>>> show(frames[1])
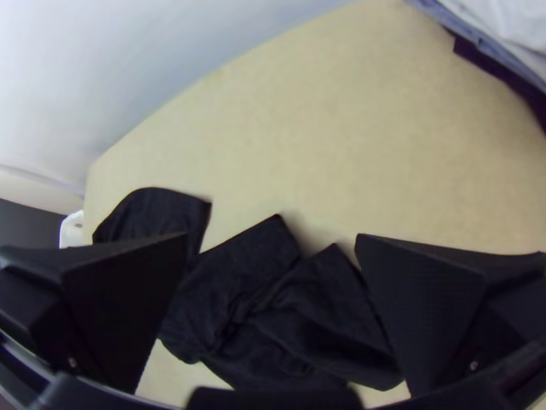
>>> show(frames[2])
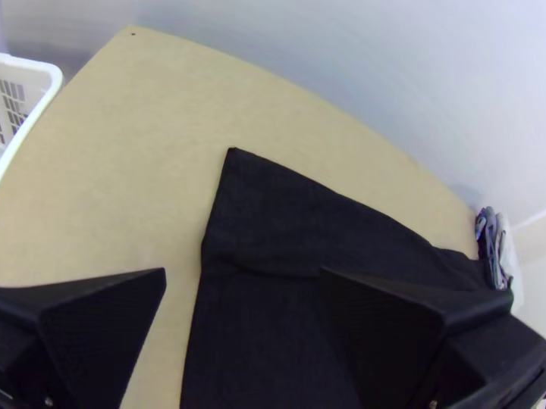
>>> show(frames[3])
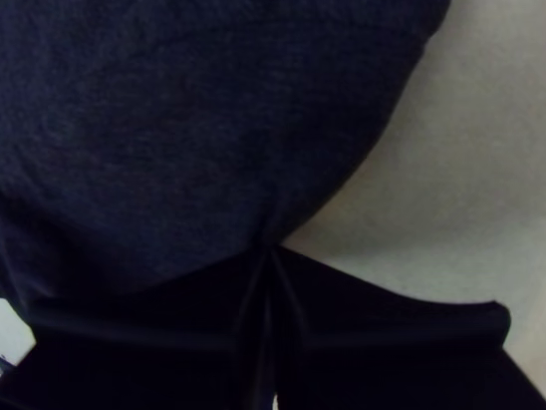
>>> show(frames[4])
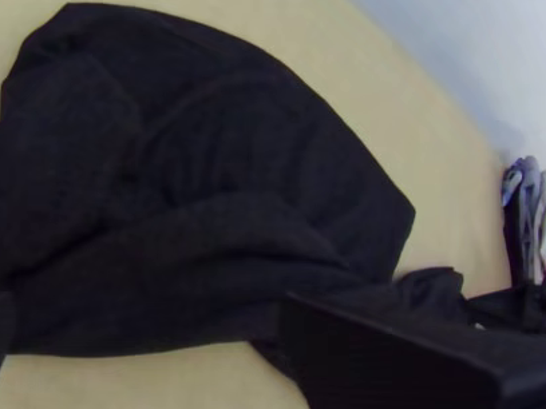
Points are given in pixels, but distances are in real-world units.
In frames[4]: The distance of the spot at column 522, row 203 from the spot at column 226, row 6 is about 58cm.
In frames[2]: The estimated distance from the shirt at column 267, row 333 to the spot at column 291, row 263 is 8cm.
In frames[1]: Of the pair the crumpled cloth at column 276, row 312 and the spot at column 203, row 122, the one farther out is the spot at column 203, row 122.
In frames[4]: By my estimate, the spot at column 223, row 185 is 30cm from the camera.
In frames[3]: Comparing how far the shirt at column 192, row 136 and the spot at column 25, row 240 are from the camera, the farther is the spot at column 25, row 240.
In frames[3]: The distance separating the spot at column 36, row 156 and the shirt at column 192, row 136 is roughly 7cm.
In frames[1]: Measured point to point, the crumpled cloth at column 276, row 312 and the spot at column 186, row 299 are 15cm apart.
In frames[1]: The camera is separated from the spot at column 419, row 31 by 21cm.
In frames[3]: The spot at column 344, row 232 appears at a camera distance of 11cm.
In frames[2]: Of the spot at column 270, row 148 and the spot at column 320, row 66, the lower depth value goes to the spot at column 270, row 148.
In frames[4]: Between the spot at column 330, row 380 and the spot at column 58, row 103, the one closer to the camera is the spot at column 330, row 380.
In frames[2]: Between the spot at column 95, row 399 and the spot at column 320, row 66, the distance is 52cm.
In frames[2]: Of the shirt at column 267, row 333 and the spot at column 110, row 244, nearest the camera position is the spot at column 110, row 244.
